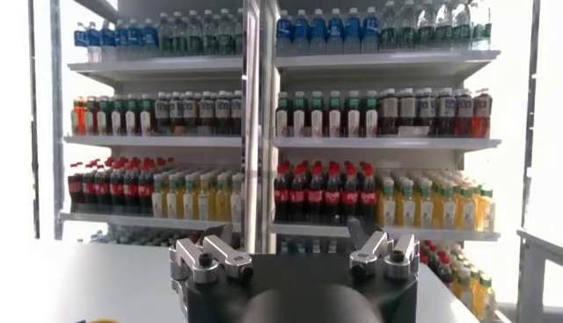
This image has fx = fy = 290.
Behind pixel (111, 263), at a greater camera distance, sits pixel (181, 62), by 65 cm.
Pixel (171, 198) lies at roughly 128 cm from the camera.
From where the picture was taken, the drink shelves at (352, 114) is about 118 cm away.
The real-world distance between the drink shelves at (352, 114) and pixel (111, 263) is approximately 95 cm.
